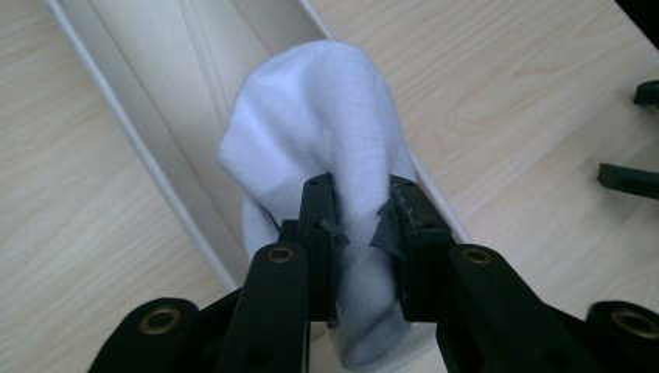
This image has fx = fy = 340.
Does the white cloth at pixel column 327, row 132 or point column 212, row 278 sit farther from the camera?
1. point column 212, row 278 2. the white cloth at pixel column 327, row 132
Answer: 1
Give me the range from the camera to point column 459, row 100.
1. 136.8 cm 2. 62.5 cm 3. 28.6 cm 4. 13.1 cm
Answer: 3
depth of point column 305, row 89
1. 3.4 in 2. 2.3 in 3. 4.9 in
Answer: 3
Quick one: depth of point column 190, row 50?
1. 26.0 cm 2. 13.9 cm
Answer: 1
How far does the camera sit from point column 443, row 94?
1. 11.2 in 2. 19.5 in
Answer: 1
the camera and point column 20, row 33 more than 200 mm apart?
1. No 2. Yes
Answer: 2
